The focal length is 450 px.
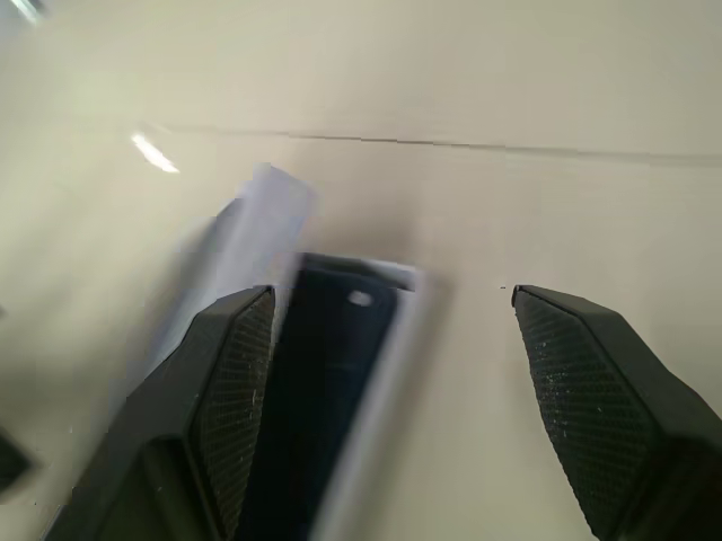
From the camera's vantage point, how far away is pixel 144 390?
62 millimetres

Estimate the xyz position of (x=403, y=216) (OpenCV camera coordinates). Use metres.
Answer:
(0.025, -0.027, 0.228)

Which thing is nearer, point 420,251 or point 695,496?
point 695,496

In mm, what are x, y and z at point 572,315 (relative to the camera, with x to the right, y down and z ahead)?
(38, 8, 78)

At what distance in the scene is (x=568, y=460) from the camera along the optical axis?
7.7cm

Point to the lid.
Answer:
[262,229]

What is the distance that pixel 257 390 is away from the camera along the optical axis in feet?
0.272

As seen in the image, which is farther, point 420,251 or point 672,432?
point 420,251

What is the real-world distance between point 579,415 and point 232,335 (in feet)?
0.193

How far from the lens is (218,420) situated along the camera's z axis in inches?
2.51

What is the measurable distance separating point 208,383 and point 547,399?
0.063 metres

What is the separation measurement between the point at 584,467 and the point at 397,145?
22.1cm

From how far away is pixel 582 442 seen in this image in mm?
73

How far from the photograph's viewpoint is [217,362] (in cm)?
6.5

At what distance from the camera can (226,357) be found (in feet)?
0.222

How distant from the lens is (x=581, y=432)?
7.3 centimetres

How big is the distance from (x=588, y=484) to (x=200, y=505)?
60mm
